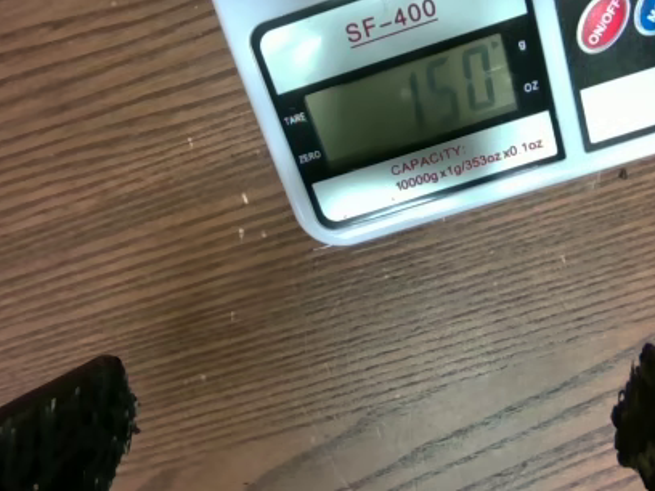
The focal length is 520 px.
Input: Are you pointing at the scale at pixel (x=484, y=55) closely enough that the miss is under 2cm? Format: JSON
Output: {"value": false}
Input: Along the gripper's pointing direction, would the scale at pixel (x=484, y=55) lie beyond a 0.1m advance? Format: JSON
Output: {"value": false}
